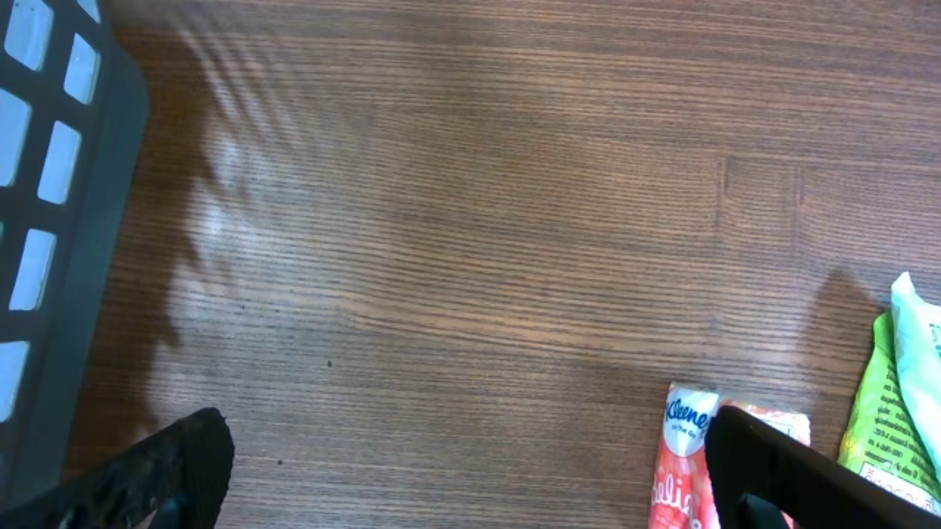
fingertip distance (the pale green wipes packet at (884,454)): 7.8 inches
